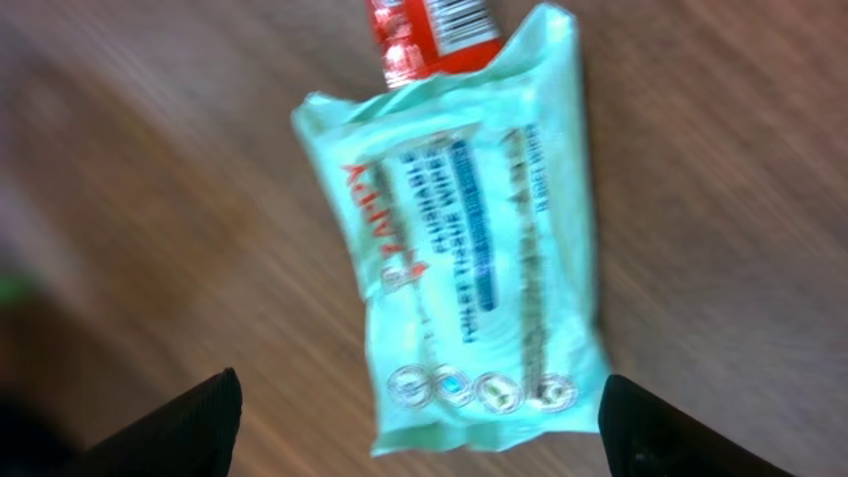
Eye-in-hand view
Input: In which vertical direction, as seen in the image, should the gripper move to get farther from the mint-green wipes packet seen at <452, 166>?
Output: down
Input: If the gripper has to reach the red packet seen at <437, 33>, which way should it move vertically in the image, up or down?
Output: up
